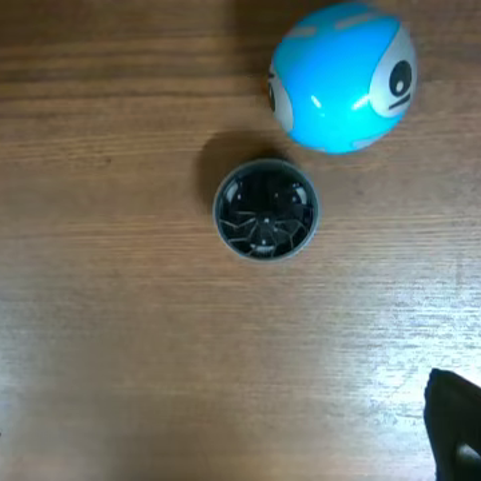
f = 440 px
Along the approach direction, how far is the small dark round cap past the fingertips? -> 12.6 cm
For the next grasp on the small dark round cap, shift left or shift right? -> Right
